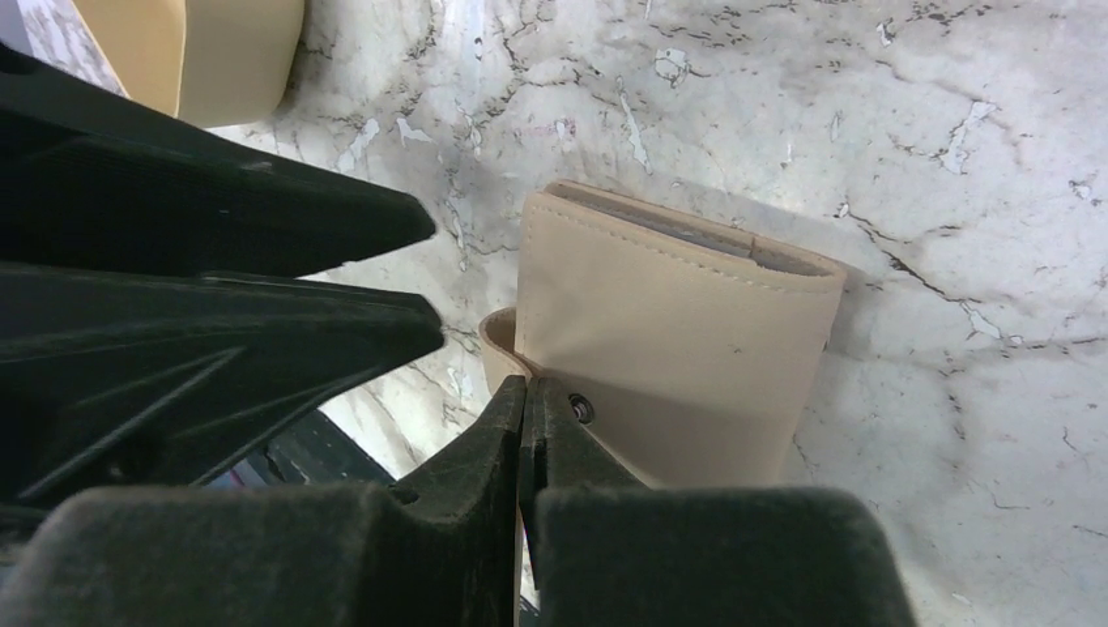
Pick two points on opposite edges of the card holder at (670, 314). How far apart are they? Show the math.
Actual size ≈ 7.2 cm
Edges: (519, 298), (808, 394)
Size in pixels = √((808 - 519)² + (394 - 298)²) = 305 px
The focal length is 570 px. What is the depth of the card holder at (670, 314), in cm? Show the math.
Depth = focal length · actual size / size in pixels = 570 · 7.2 / 305 = 13.5 cm
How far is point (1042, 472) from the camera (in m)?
0.105
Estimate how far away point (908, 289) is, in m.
0.109
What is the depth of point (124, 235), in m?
0.115
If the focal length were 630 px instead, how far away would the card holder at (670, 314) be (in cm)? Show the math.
Depth = focal length · actual size / size in pixels = 630 · 7.2 / 305 = 14.9 cm
